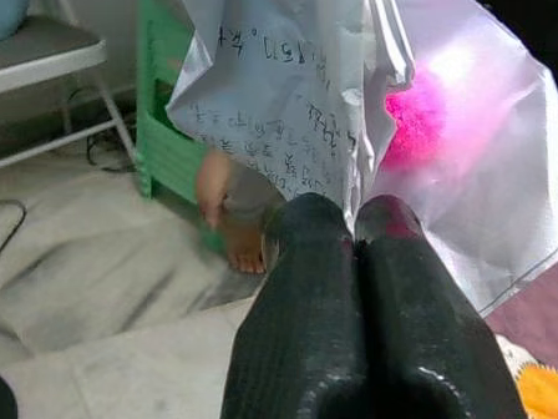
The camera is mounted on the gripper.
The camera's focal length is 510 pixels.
Assess if the surface at (81, 309) is at a larger distance from the camera than the surface at (480, 142). Yes or no? yes
The surface at (218, 188) vs the bag at (381, 111), which is nearer the lens? The bag at (381, 111) is closer to the camera.
What is the distance between the surface at (218, 188) and the bag at (381, 111), measured point to point? I get 882 mm.
How much is the distance from the surface at (363, 20) to the surface at (480, 142)? Just about 42 mm.
Could you estimate how far the surface at (61, 286) is from the camera? Its depth is about 1080 mm.
